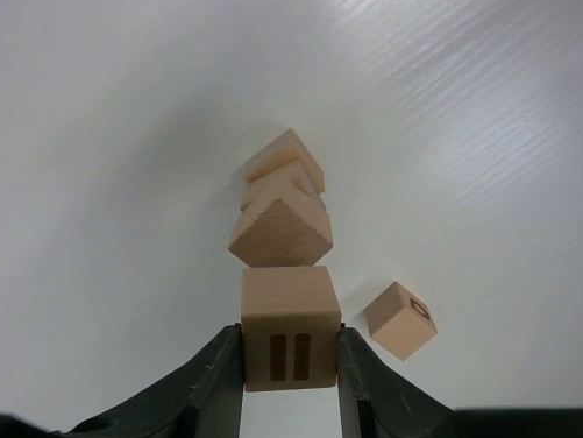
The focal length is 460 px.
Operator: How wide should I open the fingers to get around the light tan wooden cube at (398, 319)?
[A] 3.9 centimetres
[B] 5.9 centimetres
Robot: A
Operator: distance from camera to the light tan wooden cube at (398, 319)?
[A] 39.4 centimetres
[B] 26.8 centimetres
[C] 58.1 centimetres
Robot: B
